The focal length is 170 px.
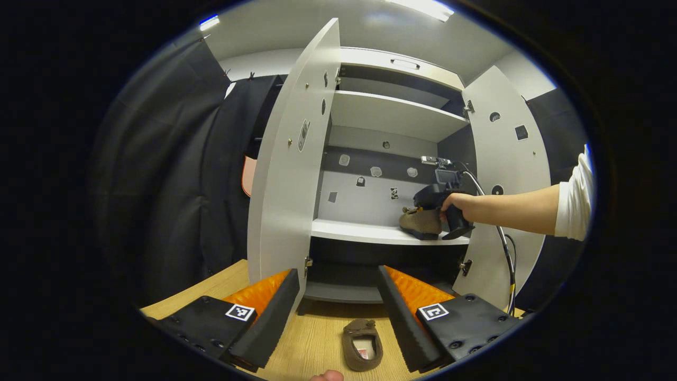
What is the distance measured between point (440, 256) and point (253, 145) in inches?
43.64

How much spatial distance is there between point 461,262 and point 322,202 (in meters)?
0.594

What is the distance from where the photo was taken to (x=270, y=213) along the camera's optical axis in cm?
14.4

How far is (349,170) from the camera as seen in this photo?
2.318 ft

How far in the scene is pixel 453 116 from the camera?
0.418 m

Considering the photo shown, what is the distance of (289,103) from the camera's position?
0.144m

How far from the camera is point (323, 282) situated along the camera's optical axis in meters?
0.445

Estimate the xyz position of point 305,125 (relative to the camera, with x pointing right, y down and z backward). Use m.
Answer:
(-0.044, -0.109, -0.217)

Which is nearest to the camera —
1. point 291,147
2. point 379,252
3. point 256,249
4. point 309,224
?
point 256,249

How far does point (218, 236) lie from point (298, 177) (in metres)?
0.955

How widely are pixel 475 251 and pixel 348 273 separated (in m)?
0.418

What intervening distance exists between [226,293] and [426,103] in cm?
117.9

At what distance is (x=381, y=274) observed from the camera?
0.132 metres

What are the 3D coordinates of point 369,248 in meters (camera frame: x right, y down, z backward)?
(0.130, 0.249, -0.645)

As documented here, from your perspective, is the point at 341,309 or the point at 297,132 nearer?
the point at 297,132

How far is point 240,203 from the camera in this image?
880mm

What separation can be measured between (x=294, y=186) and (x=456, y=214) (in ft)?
1.045

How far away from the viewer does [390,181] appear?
2.312ft

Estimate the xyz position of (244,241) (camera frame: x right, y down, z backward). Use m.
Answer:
(-0.578, 0.334, -0.901)

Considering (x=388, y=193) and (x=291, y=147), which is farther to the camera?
(x=388, y=193)

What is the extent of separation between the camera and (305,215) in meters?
0.309

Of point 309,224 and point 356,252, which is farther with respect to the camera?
point 356,252

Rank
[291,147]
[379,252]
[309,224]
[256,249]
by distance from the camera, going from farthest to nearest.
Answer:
[379,252], [309,224], [291,147], [256,249]
